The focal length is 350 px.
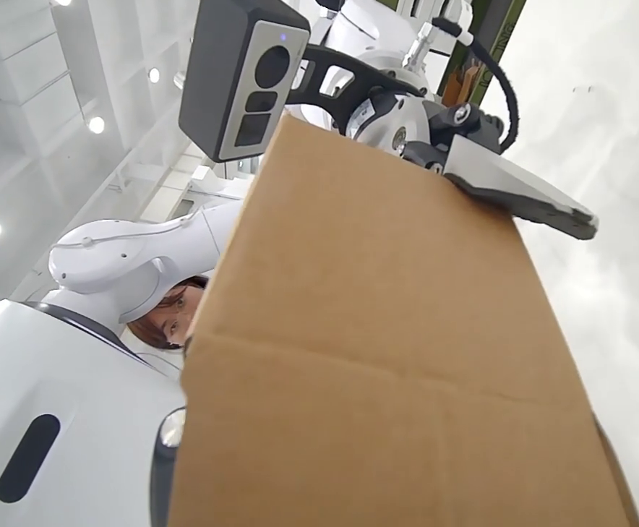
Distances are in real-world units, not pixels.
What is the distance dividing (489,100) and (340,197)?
0.488 m

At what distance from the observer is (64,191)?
390.3 centimetres

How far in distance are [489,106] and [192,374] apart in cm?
53.3

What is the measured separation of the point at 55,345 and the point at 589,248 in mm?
508

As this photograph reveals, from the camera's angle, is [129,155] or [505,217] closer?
[505,217]

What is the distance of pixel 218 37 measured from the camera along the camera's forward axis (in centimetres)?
13.0

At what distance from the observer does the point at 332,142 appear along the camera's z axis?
4.17 inches

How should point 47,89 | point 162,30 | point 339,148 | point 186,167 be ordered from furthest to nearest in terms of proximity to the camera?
1. point 186,167
2. point 162,30
3. point 47,89
4. point 339,148

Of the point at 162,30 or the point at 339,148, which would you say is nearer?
the point at 339,148

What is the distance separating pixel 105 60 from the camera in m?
3.702

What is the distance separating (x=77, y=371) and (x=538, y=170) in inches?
20.04

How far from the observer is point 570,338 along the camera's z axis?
26.8 centimetres

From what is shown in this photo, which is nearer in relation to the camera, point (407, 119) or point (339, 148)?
point (339, 148)

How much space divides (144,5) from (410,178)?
507.0cm

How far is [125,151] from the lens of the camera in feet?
14.521

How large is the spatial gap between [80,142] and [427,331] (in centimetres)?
475.5

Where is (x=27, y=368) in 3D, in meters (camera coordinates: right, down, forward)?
(-0.266, 0.095, 0.341)

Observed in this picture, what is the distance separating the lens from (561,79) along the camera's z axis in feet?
0.980

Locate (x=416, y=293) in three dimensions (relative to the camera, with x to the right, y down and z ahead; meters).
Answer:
(0.021, 0.006, 0.072)

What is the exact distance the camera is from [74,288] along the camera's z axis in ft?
1.505

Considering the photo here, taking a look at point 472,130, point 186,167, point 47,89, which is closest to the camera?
point 472,130

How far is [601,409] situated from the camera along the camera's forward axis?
0.755 feet

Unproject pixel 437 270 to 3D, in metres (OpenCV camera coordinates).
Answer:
(0.028, 0.001, 0.079)
